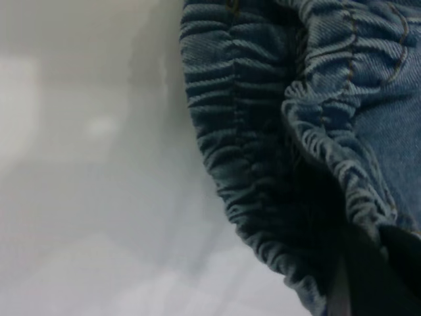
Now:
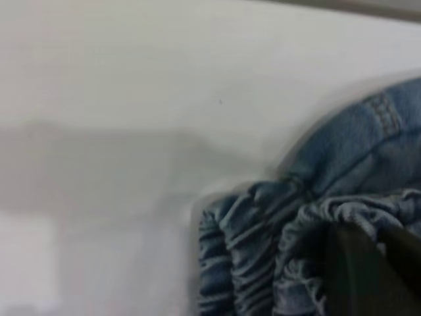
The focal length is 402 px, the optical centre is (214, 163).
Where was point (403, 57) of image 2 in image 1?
out of view
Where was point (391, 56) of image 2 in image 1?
out of view
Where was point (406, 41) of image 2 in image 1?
out of view
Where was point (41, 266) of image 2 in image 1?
out of view
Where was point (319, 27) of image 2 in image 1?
out of view
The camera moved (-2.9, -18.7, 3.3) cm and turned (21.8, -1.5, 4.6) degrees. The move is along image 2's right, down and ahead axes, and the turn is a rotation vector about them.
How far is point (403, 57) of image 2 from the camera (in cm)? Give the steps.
Same point in image 1: out of view, so can't triangulate
Estimated depth ≈ 21.5 cm
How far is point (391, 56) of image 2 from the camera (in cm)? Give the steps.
Same point in image 1: out of view, so can't triangulate
Estimated depth ≈ 21.2 cm
